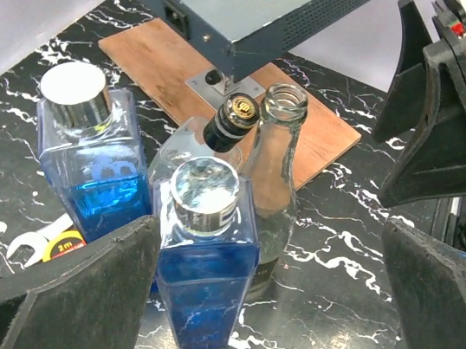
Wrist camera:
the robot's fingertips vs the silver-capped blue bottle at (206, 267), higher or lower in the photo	higher
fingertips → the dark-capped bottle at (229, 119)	139 mm
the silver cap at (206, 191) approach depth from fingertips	30 mm
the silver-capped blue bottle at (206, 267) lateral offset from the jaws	37 mm to the left
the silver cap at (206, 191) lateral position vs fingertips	31 mm to the left
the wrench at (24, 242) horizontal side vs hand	left
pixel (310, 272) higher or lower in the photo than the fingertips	lower
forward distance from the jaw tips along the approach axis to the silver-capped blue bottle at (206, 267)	16 mm
